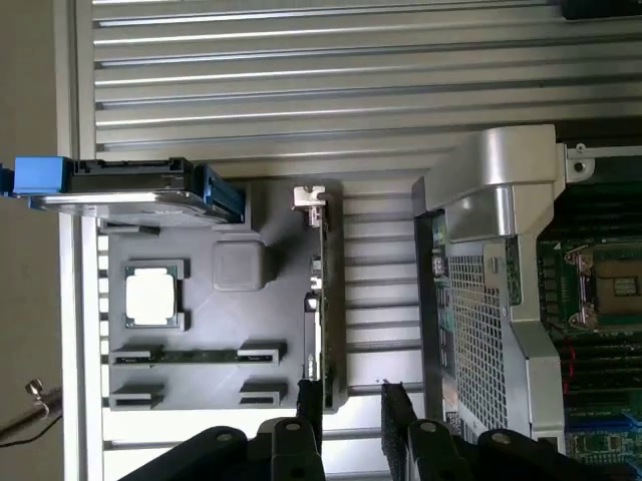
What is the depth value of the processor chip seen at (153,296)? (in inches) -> The depth is 13.8 inches.
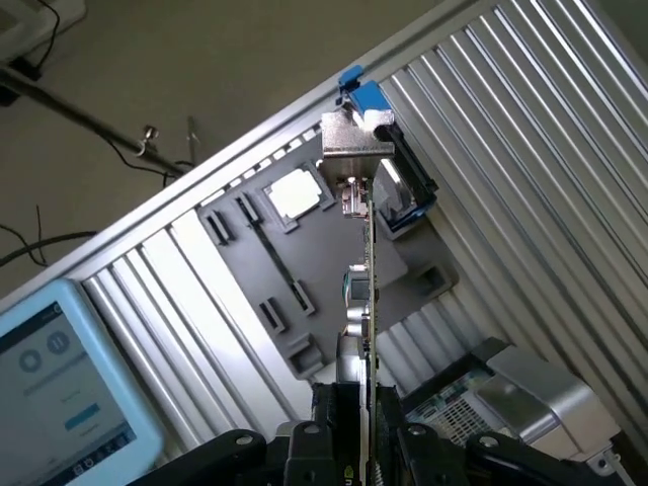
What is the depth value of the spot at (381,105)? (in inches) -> The depth is 11.1 inches.
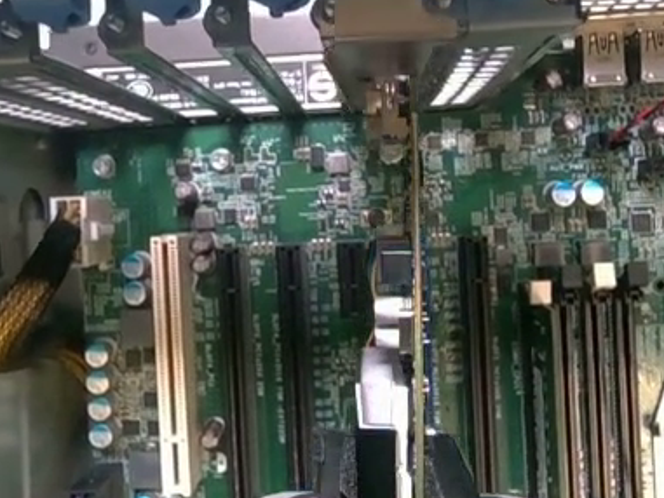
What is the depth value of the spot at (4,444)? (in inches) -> The depth is 8.1 inches.
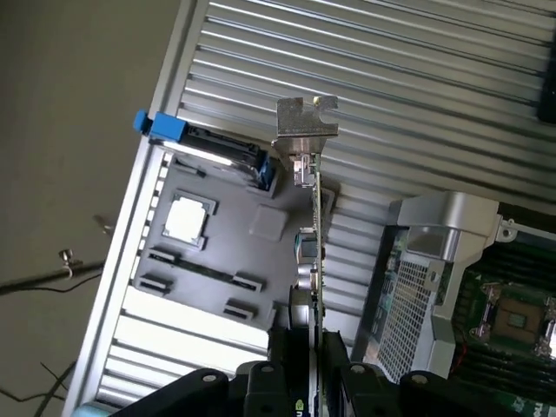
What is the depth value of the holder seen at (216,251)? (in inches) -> The depth is 17.1 inches.
